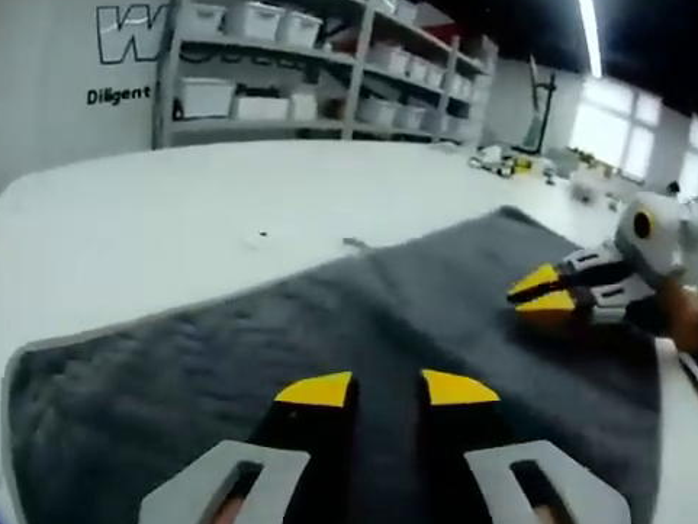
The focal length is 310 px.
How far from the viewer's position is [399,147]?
116.7 cm

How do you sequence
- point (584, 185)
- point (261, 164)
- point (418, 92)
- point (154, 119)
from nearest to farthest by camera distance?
point (261, 164)
point (584, 185)
point (154, 119)
point (418, 92)

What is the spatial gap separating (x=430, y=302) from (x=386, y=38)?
353.5 centimetres

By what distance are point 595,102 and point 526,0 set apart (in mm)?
2395

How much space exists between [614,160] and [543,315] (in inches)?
220.85

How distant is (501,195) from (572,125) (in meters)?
5.074

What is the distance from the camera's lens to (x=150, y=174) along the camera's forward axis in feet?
1.557

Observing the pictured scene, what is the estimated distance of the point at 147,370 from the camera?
0.158m

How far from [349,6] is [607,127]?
15.084 ft

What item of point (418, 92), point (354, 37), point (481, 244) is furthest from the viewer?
point (418, 92)

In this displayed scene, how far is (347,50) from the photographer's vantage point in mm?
2584

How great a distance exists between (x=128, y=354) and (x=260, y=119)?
2226 mm

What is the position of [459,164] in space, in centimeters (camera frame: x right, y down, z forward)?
(40.1, -35.5, 104.7)

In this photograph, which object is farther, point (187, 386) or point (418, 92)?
point (418, 92)

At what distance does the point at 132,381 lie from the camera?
0.484 ft

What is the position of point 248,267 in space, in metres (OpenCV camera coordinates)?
(-0.094, 0.006, 0.282)

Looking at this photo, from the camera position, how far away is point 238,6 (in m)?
1.352

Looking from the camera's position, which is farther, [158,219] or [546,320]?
[158,219]

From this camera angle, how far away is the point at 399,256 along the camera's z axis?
0.344 meters

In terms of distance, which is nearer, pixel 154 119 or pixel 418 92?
pixel 154 119

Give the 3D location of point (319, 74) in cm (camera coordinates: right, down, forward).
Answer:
(-32.2, -179.0, 260.0)

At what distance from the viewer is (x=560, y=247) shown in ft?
1.452

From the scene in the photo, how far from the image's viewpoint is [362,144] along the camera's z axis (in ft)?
3.460
